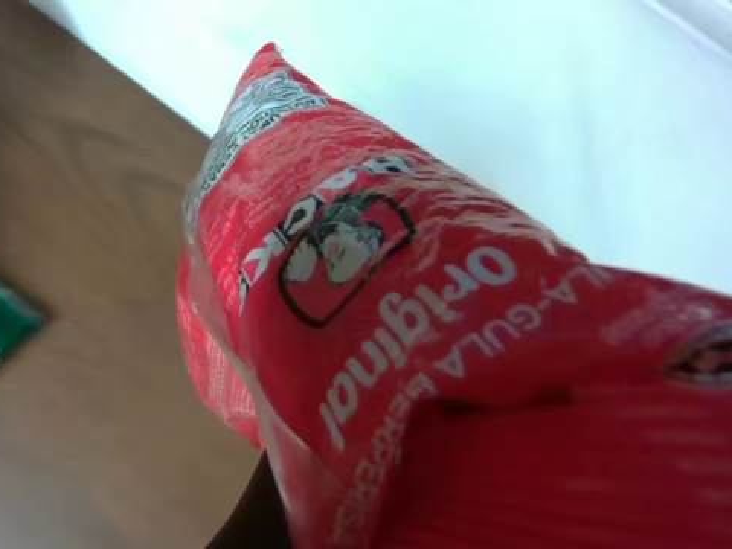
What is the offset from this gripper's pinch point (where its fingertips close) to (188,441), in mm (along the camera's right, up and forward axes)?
(-147, -113, 327)

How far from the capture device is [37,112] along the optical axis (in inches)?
19.26

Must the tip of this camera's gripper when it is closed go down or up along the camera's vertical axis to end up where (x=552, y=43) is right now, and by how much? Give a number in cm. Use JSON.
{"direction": "up", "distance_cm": 17.8}

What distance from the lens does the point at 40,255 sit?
0.43 m

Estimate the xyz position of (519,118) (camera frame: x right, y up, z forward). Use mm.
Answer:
(108, 111, 362)

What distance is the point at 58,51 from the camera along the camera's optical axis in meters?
0.53

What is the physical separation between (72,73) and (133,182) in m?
0.16

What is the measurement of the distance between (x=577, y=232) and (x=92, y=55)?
547 millimetres

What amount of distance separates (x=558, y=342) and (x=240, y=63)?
466 millimetres

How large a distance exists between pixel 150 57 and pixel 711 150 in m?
0.51

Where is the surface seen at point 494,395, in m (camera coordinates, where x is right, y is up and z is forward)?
(0.015, -0.015, 0.062)

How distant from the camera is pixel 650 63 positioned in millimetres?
300

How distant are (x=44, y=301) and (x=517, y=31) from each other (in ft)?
1.43

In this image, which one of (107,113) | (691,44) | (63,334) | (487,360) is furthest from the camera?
(107,113)

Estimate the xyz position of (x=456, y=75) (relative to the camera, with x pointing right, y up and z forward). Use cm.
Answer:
(6.4, 14.3, 36.2)

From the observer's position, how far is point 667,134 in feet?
1.06

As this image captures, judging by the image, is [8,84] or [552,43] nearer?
[552,43]

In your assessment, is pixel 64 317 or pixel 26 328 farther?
pixel 64 317

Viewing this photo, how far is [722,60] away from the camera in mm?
285

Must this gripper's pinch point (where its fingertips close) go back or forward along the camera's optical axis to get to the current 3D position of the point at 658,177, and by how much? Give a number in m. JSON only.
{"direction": "forward", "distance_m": 0.251}

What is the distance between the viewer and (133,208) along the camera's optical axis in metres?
0.49

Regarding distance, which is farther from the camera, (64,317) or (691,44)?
(64,317)

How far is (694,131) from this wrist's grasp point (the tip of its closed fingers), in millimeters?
325

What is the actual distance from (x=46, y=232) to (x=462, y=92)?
395 millimetres

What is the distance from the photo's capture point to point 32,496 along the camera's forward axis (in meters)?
0.36

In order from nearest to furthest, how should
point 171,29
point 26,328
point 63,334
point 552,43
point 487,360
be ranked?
point 487,360 → point 552,43 → point 26,328 → point 63,334 → point 171,29

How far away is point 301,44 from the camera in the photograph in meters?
0.41
